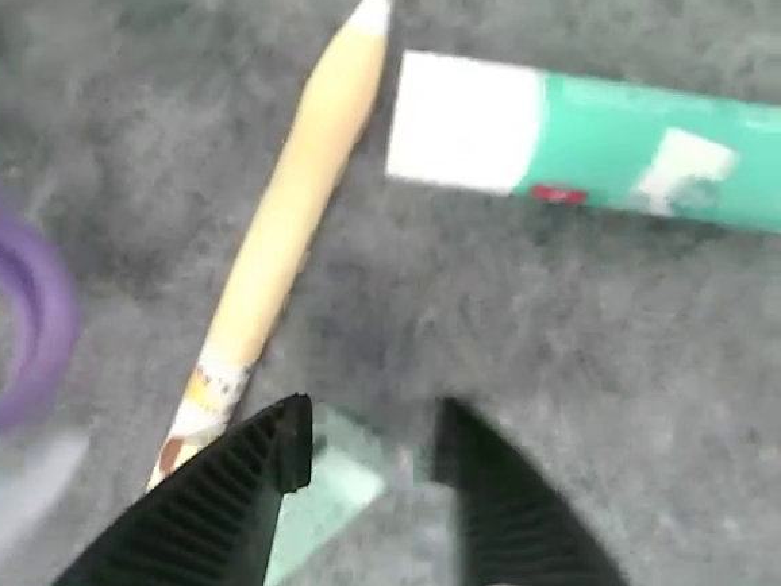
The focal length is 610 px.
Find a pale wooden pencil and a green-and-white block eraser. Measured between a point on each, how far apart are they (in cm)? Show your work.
Pale wooden pencil: pixel (283, 222), depth ~ 11.4 cm
Green-and-white block eraser: pixel (320, 509), depth ~ 14.5 cm
Difference in the image plane ~ 6.4 cm
Depth difference = 14.5 - 11.4 = 3.1 cm
Distance = sqrt(difference in the image plane**2 + depth difference**2) = sqrt(6.4**2 + 3.1**2) = 7.1 cm
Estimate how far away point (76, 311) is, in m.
0.132
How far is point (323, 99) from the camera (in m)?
0.107
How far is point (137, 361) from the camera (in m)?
0.136
